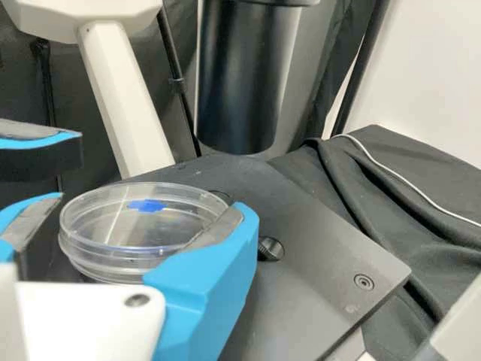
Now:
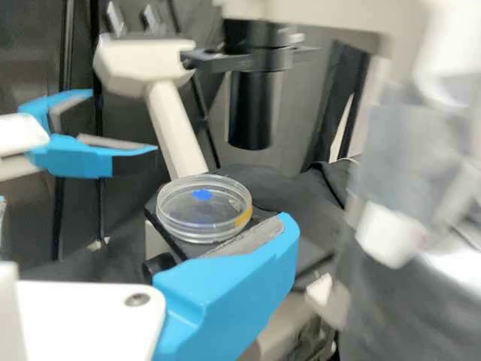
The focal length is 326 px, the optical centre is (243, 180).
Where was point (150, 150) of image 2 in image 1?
[66, 139]
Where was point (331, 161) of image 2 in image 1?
[325, 136]
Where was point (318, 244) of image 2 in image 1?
[335, 305]
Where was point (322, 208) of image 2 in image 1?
[336, 233]
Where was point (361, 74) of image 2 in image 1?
[369, 35]
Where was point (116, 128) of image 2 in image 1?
[71, 84]
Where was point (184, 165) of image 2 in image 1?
[135, 154]
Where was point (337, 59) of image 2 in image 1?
[342, 14]
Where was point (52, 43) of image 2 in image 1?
out of view
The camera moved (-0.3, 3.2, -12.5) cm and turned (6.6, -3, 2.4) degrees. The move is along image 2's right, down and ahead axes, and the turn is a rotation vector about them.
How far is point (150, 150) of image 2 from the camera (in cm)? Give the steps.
In image 1: (66, 139)
Lens distortion: small
Corrected for the turn = (66, 139) rotated by (-6.6, 3, -2.4) degrees = (88, 184)
Disparity in x = 88 - 150 = -62 px
Pixels from centre = 88 - 243 = -155 px
Depth = (focal length * move right - pixels from centre * move ahead) / disparity = (326 * (-0.3) - (-155) * (-12.5)) / (-62) = (-97.8 - 1937.5) / (-62) = -2035.3 / (-62) = 32.8 cm
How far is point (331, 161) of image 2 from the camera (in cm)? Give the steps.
In image 1: (325, 136)
Lens distortion: small
Corrected for the turn = (325, 136) rotated by (-6.6, 3, -2.4) degrees = (341, 170)
Disparity in x = 341 - 331 = 10 px
Pixels from centre = 341 - 243 = 98 px
Depth = (focal length * move right - pixels from centre * move ahead) / disparity = (326 * (-0.3) - 98 * (-12.5)) / 10 = (-97.8 - (-1225)) / 10 = 1127.2 / 10 = 112.7 cm
